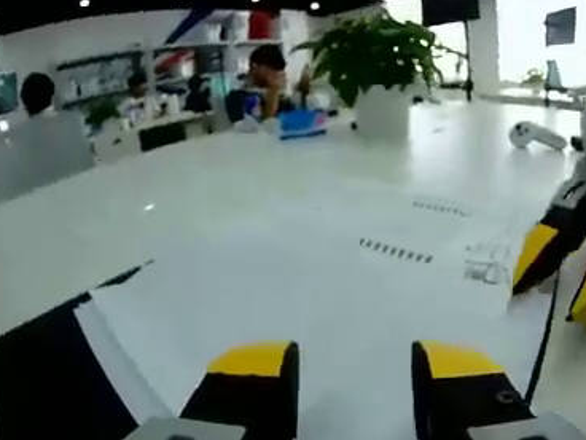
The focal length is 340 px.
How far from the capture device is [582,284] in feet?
0.407

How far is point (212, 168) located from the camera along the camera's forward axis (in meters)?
0.658

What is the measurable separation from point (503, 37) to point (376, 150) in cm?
503.8

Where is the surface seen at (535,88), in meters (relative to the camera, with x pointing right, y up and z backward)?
(3.026, 1.674, -3.221)

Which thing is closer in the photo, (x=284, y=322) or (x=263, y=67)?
(x=284, y=322)

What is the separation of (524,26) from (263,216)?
17.891 feet

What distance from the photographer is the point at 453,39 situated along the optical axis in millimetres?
3852

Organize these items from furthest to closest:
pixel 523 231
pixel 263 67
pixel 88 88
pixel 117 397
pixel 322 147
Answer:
1. pixel 88 88
2. pixel 263 67
3. pixel 322 147
4. pixel 523 231
5. pixel 117 397

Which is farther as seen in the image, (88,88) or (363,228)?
(88,88)

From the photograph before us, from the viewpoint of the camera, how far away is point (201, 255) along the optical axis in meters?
0.311

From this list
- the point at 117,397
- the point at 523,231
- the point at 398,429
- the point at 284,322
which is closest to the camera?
the point at 398,429

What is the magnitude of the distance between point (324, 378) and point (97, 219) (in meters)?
0.434

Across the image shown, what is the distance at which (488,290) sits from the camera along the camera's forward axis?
0.652 feet

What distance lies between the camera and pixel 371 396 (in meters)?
0.146

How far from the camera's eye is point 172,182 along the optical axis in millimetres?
594

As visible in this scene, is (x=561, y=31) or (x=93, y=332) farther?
(x=561, y=31)

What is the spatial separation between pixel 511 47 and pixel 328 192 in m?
5.229

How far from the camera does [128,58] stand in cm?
425.9

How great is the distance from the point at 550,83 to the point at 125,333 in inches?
124.46

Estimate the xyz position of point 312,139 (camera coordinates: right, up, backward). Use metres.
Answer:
(0.048, 0.202, -0.833)

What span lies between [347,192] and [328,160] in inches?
7.80

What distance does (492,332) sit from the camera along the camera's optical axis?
0.164m

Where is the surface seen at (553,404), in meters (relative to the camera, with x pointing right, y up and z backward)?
(0.121, -0.094, -0.109)
